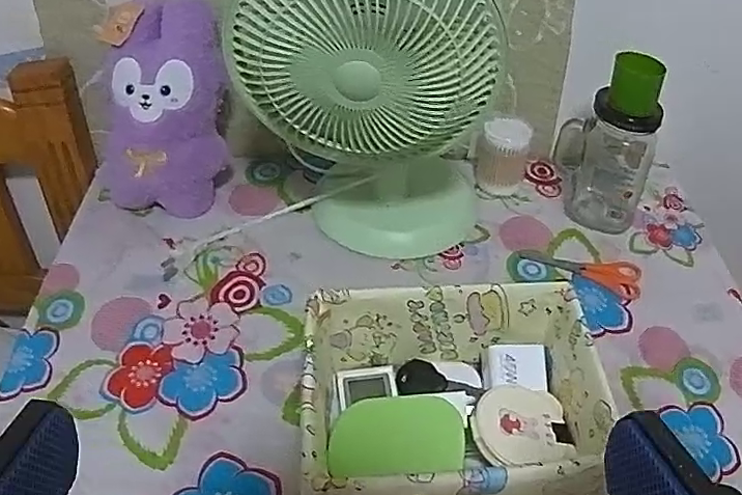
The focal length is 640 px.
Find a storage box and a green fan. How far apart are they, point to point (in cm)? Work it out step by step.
Storage box: at (355, 329), depth ≈ 46.6 cm
Green fan: at (367, 38), depth ≈ 42.8 cm
Offset in the image plane ≈ 20.6 cm
Depth offset = 46.6 - 42.8 = 3.8 cm
Total distance = √(offset in the image plane² + depth offset²) = √(20.6² + 3.8²) = 20.9 cm
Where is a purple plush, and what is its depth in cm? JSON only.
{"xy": [165, 150], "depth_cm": 62.6}
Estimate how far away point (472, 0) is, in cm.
42.0
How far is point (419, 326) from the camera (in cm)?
46.5
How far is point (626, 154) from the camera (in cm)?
57.8
